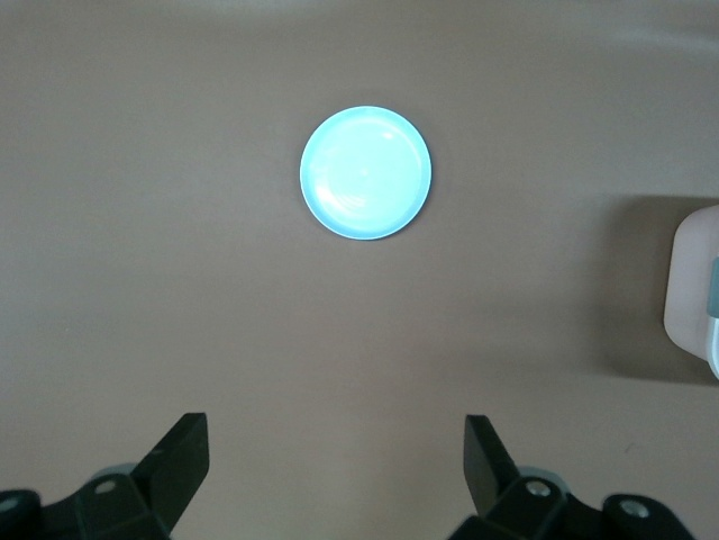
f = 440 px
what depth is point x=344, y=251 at 646 mm
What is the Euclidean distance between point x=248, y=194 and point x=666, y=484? 745 mm
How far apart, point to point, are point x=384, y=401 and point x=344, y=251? 233 mm
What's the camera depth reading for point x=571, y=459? 637 mm
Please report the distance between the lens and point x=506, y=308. 629 mm
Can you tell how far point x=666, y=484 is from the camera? 626 mm
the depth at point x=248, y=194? 654 mm
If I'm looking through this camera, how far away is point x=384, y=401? 658 mm
